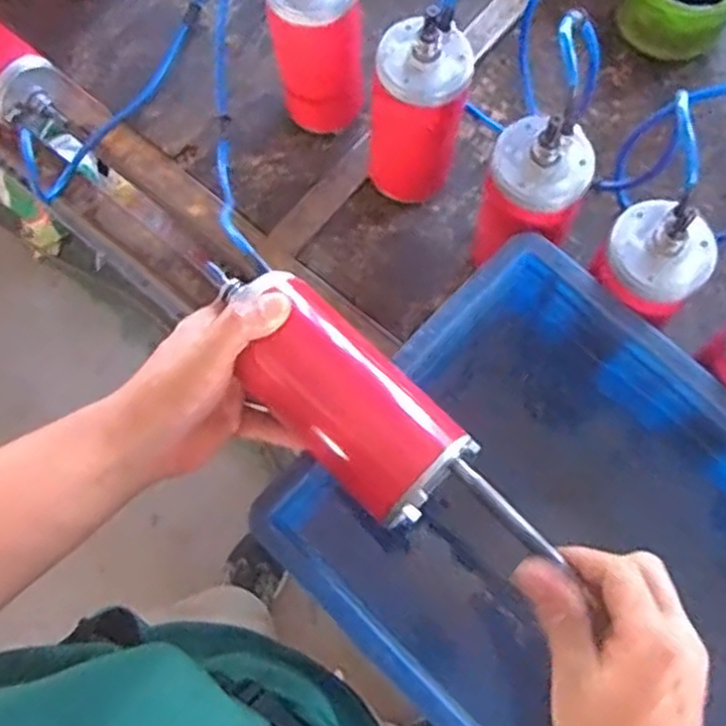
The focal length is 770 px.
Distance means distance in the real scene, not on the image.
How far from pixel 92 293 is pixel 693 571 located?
4.107ft

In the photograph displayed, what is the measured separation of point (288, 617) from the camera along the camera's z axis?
137.1 centimetres

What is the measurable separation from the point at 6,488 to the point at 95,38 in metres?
0.557

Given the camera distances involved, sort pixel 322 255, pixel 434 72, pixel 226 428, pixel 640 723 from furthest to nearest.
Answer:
pixel 322 255
pixel 434 72
pixel 226 428
pixel 640 723

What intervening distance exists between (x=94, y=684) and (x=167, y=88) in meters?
0.606

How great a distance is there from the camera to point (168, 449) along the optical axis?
1.573 ft

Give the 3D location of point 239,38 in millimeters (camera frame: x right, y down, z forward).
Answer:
(-126, -331, 781)

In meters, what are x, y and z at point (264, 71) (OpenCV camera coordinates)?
(-0.102, -0.302, 0.794)

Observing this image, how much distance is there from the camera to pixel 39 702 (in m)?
0.317

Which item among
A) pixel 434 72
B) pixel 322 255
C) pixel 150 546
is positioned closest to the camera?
pixel 434 72

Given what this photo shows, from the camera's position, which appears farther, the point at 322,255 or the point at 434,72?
the point at 322,255

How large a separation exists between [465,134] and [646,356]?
1.007 ft

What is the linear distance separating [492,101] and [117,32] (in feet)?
1.278

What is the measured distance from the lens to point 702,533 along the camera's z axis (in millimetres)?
787

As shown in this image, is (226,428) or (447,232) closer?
(226,428)

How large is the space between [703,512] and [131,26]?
0.775 m

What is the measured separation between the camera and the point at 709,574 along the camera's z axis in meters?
0.768

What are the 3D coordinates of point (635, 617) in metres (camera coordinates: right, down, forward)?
(0.139, 0.130, 0.394)

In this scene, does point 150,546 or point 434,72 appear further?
point 150,546

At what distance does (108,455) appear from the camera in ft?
1.508

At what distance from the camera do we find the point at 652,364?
1.861ft

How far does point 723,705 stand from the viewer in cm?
71.1

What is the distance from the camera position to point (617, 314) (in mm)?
567
